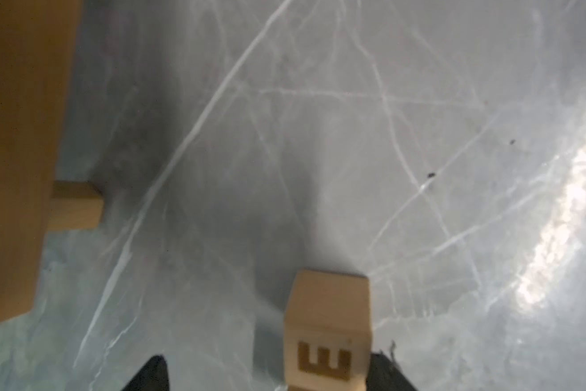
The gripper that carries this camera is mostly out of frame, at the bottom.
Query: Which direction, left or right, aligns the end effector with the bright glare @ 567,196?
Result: right
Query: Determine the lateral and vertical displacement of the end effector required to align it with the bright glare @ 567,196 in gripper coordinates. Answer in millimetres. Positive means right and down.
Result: [95, -47]
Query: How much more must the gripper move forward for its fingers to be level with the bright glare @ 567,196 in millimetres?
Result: 21
